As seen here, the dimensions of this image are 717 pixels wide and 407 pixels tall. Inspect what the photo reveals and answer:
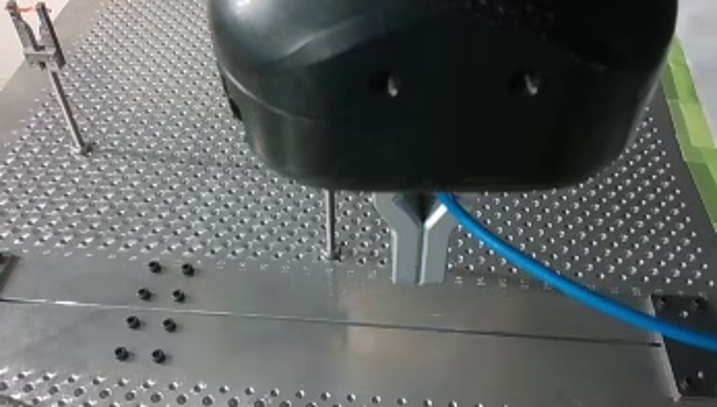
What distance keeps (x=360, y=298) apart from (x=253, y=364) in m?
0.111

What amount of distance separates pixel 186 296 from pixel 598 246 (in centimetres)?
38.7

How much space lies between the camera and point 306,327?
1.757ft

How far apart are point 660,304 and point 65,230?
55.3 cm

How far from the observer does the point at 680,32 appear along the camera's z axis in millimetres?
885

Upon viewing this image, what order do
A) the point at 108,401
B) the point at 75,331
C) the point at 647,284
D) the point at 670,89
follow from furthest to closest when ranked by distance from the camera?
1. the point at 670,89
2. the point at 647,284
3. the point at 75,331
4. the point at 108,401

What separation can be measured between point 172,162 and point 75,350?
0.765 feet

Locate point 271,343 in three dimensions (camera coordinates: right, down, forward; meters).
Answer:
(-0.073, 0.118, 0.523)

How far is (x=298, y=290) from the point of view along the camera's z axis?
563mm

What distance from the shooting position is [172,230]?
61.0cm

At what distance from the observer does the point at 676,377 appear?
1.631ft

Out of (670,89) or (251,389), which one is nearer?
(251,389)

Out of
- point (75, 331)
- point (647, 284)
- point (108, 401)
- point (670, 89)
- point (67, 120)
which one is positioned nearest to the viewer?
point (108, 401)

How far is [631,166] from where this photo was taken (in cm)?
68.2

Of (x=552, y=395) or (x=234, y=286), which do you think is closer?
(x=552, y=395)

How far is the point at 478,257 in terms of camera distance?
0.591m

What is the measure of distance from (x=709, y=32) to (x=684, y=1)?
3.30 inches

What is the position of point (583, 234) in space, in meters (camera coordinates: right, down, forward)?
(0.221, 0.030, 0.611)

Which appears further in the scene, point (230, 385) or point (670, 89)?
point (670, 89)

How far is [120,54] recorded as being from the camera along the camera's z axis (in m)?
0.817

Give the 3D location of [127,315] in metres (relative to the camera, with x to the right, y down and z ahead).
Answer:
(-0.199, 0.096, 0.541)

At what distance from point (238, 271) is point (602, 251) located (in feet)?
1.131

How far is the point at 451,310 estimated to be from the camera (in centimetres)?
54.8
